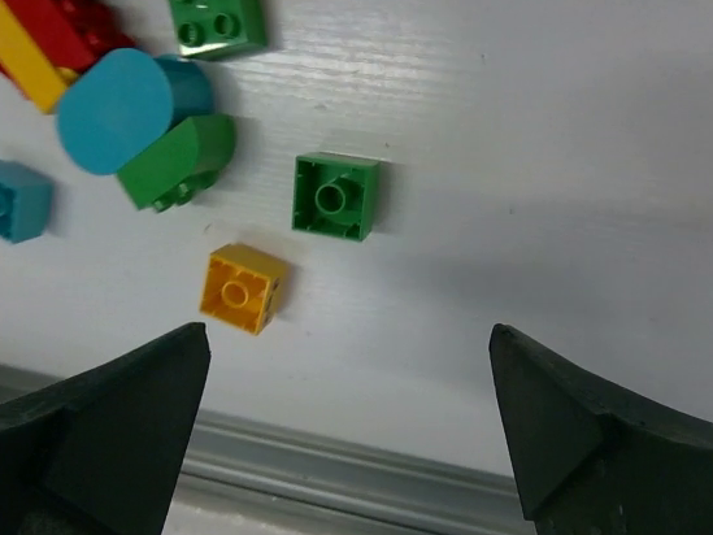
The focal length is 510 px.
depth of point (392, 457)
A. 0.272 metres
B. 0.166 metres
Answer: A. 0.272 metres
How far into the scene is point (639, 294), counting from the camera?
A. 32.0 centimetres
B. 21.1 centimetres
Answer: B. 21.1 centimetres
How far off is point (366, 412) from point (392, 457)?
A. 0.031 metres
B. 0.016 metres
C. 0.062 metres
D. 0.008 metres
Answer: A. 0.031 metres
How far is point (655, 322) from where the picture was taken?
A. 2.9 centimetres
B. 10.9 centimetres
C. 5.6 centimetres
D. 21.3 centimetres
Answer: D. 21.3 centimetres
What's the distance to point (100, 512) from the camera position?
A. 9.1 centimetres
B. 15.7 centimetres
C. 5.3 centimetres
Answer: A. 9.1 centimetres
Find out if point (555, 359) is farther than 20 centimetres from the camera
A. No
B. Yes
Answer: A. No
